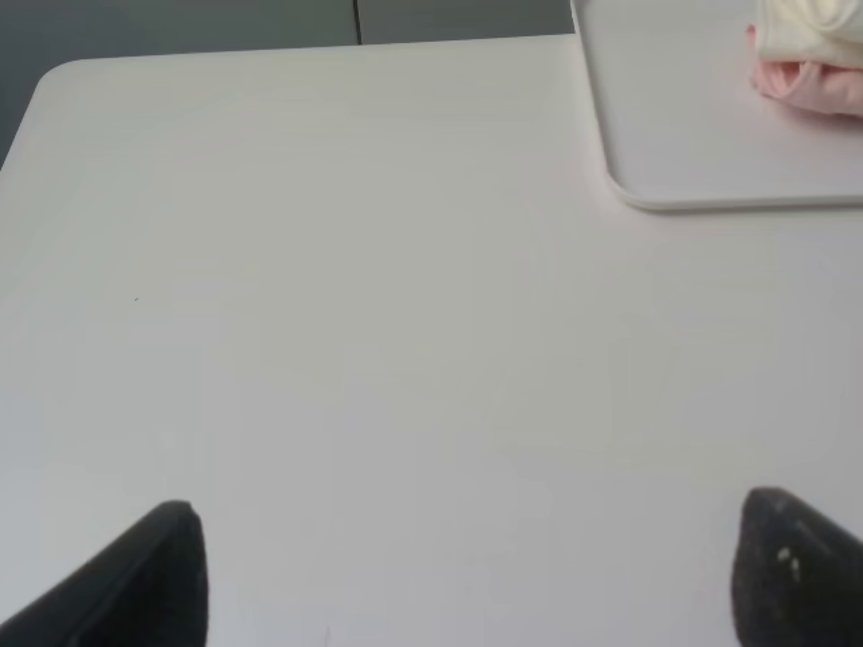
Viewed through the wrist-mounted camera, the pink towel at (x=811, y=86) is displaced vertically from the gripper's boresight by 0.7 inches up.
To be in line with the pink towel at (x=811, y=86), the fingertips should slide 8.3 inches to the right.
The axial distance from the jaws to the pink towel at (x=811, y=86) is 15.2 inches.
